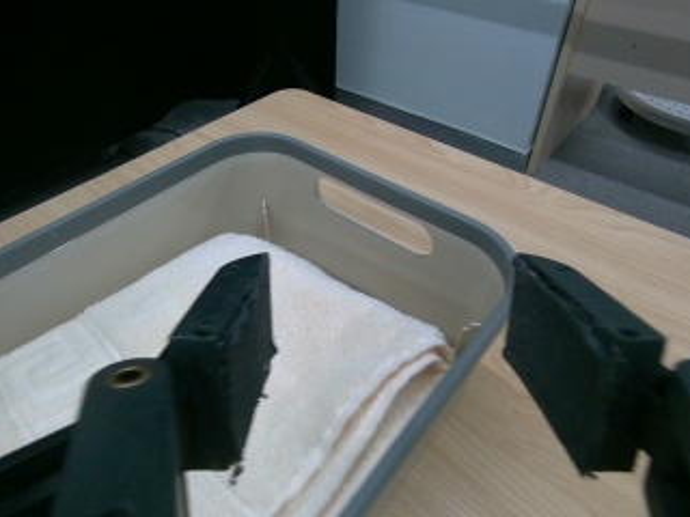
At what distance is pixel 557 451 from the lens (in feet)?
0.76

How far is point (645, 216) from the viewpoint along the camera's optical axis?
1278 millimetres

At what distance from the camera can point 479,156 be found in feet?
4.84

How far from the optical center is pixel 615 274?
12.52 inches

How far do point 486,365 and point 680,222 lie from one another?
1301 millimetres

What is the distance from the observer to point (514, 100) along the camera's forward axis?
1318mm

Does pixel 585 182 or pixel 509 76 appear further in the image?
pixel 585 182

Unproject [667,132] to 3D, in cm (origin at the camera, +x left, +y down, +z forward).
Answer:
(-111.5, -43.7, 159.5)

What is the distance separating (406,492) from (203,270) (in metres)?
0.16

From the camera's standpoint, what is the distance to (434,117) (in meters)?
1.47

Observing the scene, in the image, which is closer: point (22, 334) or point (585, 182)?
point (22, 334)

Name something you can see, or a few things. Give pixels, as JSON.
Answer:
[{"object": "towel", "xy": [348, 324]}]

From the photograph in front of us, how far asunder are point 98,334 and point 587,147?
1643mm

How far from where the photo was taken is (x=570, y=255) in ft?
1.09

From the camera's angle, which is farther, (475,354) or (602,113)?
(602,113)

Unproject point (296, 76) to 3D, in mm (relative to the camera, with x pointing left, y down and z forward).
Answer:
(138, -520, 1333)

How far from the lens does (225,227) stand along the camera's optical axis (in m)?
0.30

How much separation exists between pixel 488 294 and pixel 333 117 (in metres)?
0.32
